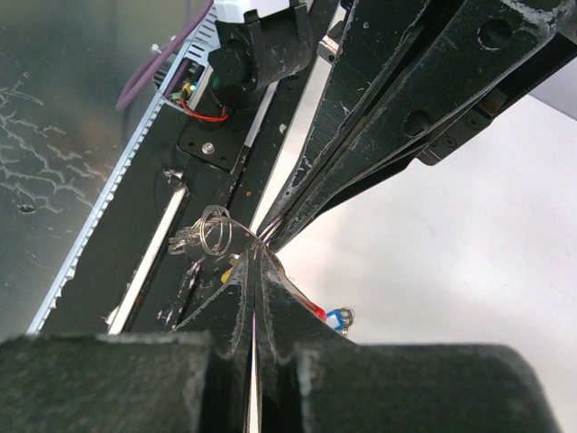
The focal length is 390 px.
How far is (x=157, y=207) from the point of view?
41.7 cm

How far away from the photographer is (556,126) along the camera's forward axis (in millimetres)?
661

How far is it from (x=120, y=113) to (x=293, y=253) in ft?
0.84

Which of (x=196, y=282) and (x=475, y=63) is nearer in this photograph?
(x=475, y=63)

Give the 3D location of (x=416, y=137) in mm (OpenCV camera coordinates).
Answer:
(41, -26, 130)

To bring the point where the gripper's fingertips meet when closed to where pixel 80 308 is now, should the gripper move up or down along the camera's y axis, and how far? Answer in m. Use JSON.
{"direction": "down", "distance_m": 0.074}

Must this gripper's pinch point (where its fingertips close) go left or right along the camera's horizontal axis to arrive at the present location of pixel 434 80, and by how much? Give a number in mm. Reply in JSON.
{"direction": "right", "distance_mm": 56}

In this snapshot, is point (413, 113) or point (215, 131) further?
point (215, 131)

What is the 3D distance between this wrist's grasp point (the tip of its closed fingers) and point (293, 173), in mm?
38

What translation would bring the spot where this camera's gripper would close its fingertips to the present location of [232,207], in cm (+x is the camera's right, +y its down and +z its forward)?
(-5.5, -2.8, 31.4)

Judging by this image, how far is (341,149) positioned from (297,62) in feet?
0.89

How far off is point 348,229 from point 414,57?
1.241 ft

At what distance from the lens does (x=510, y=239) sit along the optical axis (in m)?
0.57

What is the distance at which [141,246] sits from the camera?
40.2 cm

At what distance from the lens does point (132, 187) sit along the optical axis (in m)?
0.41

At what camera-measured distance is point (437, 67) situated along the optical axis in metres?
0.11

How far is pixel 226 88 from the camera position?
0.43m

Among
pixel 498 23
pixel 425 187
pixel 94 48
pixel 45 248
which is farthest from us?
pixel 425 187

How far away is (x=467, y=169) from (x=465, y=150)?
0.03 m

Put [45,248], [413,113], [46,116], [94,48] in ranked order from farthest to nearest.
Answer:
[94,48] → [46,116] → [45,248] → [413,113]

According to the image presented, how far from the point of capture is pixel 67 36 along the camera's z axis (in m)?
0.43

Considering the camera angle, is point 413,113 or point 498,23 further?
point 413,113

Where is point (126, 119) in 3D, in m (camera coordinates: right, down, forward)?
(-0.186, -0.111, 0.431)

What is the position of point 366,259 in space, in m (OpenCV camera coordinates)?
(0.095, 0.053, 0.489)

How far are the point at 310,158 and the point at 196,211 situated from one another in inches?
12.09

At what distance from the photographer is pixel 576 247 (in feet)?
1.99

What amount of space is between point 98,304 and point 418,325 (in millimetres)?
371
